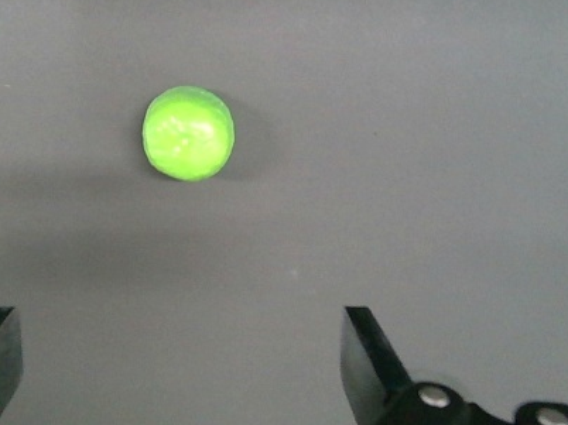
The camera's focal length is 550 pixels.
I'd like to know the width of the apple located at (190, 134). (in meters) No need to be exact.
I'd estimate 0.07 meters.
